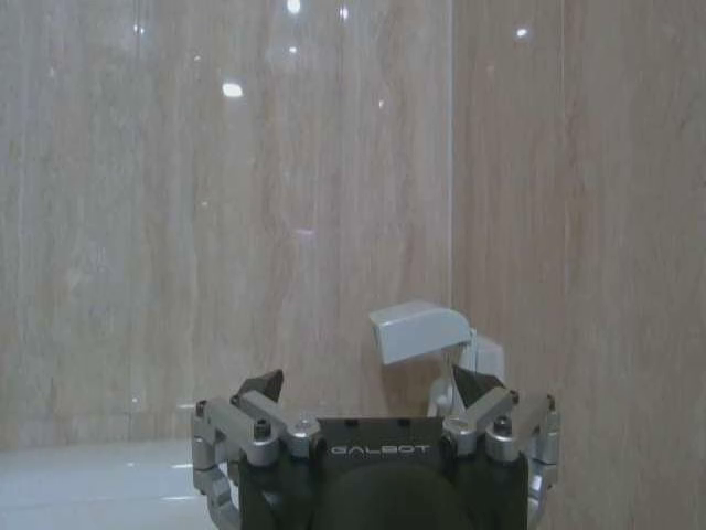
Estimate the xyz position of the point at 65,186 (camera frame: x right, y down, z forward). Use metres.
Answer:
(-0.395, -0.085, 0.475)

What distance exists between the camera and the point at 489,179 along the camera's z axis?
501mm

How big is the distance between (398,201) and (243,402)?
43.0 centimetres

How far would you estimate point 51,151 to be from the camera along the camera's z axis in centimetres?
47.6

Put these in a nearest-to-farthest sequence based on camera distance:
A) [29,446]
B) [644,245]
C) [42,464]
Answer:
[644,245] < [42,464] < [29,446]

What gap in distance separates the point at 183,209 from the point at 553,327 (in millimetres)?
477

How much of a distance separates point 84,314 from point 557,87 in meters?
0.60

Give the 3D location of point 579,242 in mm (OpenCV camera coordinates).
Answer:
(208, -20, 335)

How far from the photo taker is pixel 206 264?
497 mm

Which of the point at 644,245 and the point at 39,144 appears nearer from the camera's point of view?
the point at 644,245

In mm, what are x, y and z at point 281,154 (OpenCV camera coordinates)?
(-112, -128, 523)

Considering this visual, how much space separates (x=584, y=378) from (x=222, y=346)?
42.6 centimetres

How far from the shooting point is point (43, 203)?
1.536ft

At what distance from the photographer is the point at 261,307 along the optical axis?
1.644 feet

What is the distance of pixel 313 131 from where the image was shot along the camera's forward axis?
532 mm

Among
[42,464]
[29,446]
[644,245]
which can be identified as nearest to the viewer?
[644,245]

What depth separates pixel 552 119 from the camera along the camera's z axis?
0.38 meters

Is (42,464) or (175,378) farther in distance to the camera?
(175,378)

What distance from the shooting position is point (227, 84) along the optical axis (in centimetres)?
52.1

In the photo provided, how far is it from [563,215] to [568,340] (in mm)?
93

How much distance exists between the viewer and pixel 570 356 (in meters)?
0.34

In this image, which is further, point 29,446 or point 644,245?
point 29,446

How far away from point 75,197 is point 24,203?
0.193 ft
